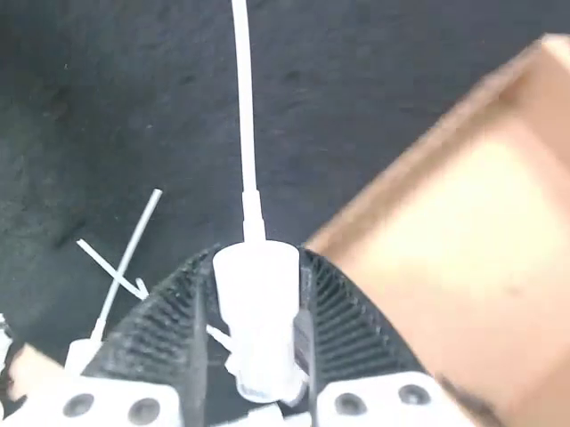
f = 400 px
Query: camera to the cardboard box at (463, 266) distance pls
Result: 0.229 metres.
Query: Depth reading at the spot at (458, 209)?
Result: 0.229 metres.
Query: How far is the spot at (516, 265) from where the picture was taken?
Result: It's about 0.228 metres away.
Query: Please report the distance between the lens and the spot at (534, 399).
Result: Looks like 0.218 metres.
Query: How far is the spot at (207, 83) from where the picture was taken?
Result: I'd say 0.231 metres.
